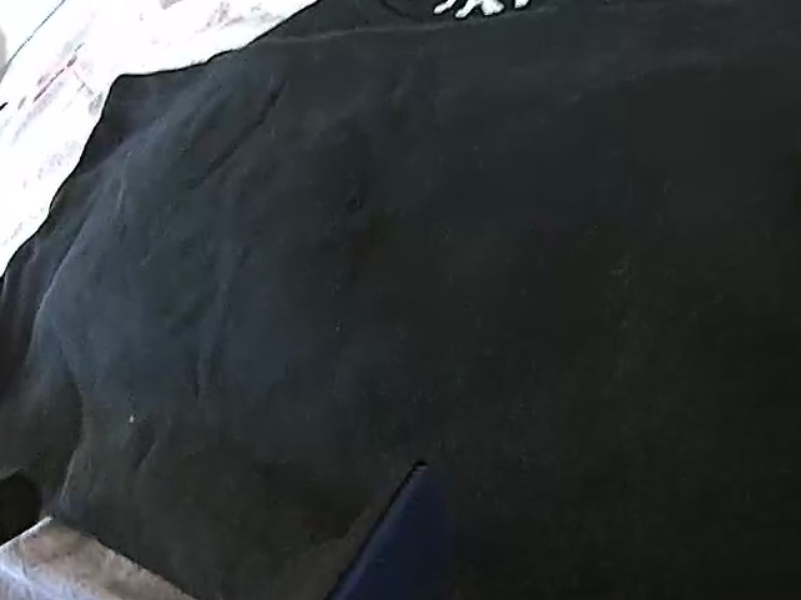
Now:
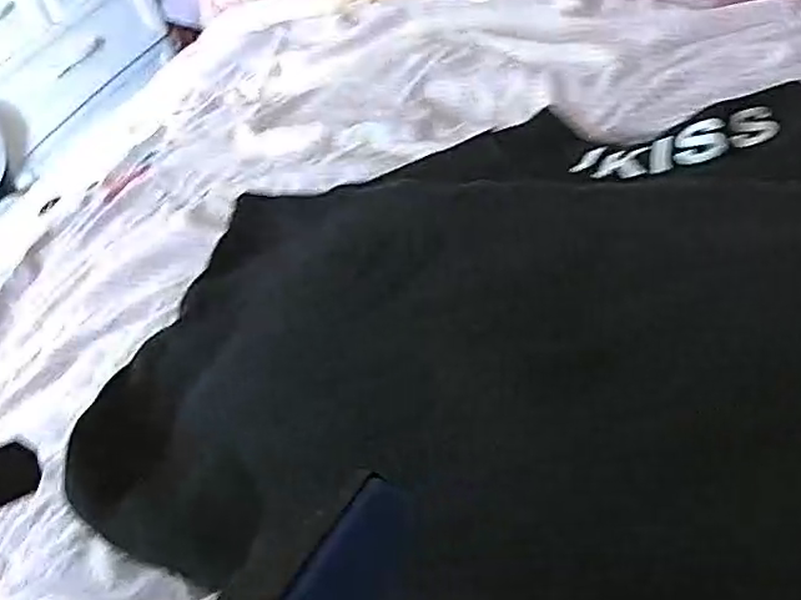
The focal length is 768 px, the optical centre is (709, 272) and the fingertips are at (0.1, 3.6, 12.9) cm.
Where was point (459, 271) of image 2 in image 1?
[284, 138]
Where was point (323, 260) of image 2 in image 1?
[168, 140]
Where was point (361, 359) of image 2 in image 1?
[172, 251]
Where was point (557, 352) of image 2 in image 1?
[348, 229]
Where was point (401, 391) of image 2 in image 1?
[197, 285]
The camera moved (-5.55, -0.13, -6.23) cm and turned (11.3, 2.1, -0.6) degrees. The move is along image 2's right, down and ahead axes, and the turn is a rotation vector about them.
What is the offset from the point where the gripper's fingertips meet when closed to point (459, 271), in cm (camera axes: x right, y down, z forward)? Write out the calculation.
Same point in image 1: (284, 138)
Lens distortion: too large to triangulate
Depth ≈ 29.0 cm
Right of the camera ≈ -9.8 cm
Down from the camera ≈ -0.1 cm
Offset = (right, down, depth) − fingertips = (-9.8, -0.1, 29.0) − (0.1, 3.6, 12.9) = (-9.9, -3.7, 16.1) cm
Would closing now pinch that exact spot? no
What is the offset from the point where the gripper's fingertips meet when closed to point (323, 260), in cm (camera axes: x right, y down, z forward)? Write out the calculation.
Same point in image 1: (168, 140)
Lens distortion: too large to triangulate
Depth ≈ 31.5 cm
Right of the camera ≈ -17.4 cm
Down from the camera ≈ -0.6 cm
Offset = (right, down, depth) − fingertips = (-17.4, -0.6, 31.5) − (0.1, 3.6, 12.9) = (-17.5, -4.2, 18.6) cm
Would closing now pinch that exact spot? no
